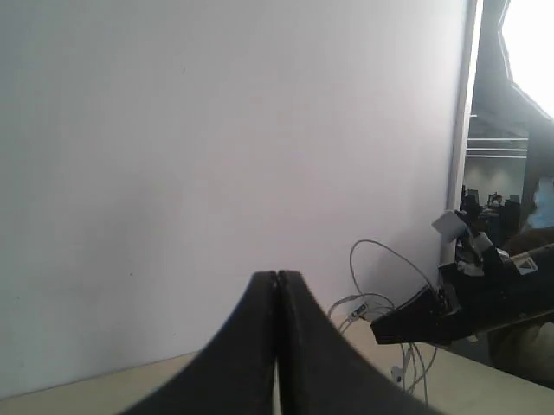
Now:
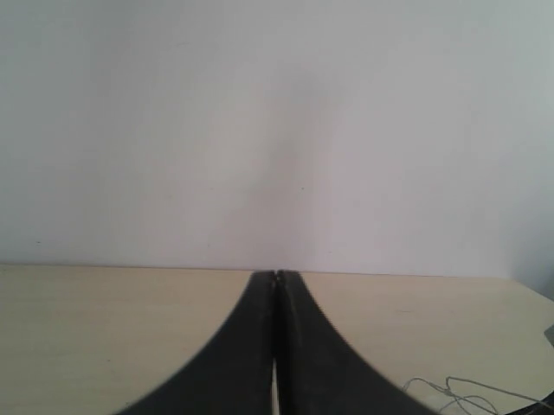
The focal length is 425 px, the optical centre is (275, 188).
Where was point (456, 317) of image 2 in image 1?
hidden
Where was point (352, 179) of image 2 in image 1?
[182, 253]
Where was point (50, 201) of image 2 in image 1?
out of view
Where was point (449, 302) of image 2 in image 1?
hidden
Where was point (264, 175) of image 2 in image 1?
[81, 268]
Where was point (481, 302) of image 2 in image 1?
hidden
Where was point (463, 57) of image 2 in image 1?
[265, 128]
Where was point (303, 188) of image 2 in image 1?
[129, 272]
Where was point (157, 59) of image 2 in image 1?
out of view
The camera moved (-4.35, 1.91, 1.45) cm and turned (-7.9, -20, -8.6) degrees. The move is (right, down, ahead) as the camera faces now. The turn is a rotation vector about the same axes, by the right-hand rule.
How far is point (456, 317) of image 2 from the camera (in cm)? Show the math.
Same point in image 1: hidden, so can't triangulate
Depth by eye ≈ 76.3 cm
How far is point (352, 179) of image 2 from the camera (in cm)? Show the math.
Same point in image 1: (182, 253)
Lens distortion: small
Corrected for the turn = (182, 253) rotated by (7.9, 20, 8.6) degrees = (328, 190)
Parallax in x = 328 − 352 = -24 px
Pixels from centre = 328 − 275 = 53 px
Depth = (focal length × move right − pixels from centre × move ahead) ÷ parallax = (425 × (-4.35) − 53 × 1.45) ÷ (-24) = (-1848.75 − 76.85) ÷ (-24) = -1925.6 ÷ (-24) = 80.2 cm
